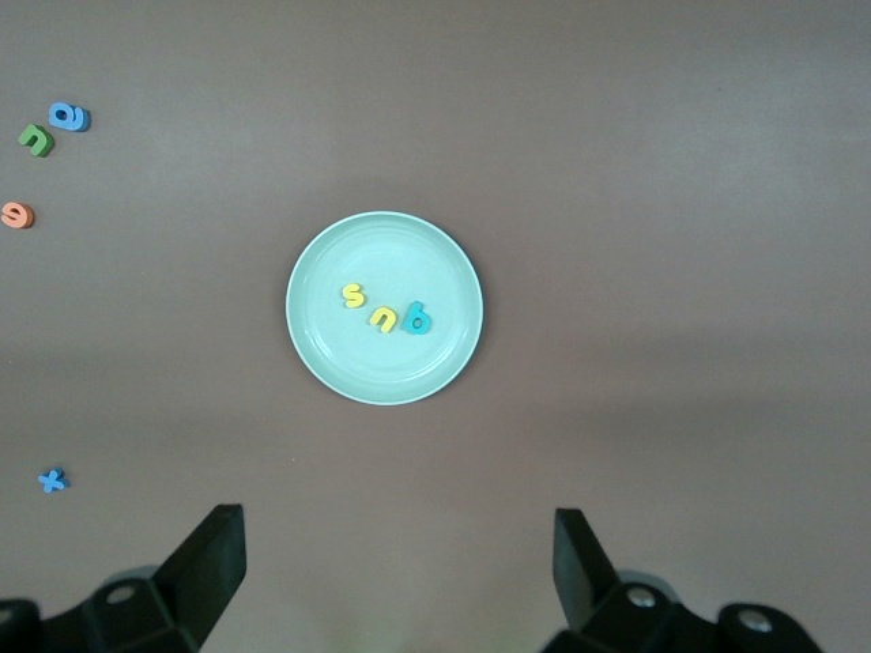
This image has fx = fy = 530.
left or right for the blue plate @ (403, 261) Left.
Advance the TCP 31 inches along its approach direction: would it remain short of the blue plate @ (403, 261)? No.
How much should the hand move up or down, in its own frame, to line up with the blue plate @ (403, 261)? Up by 3.3 inches.
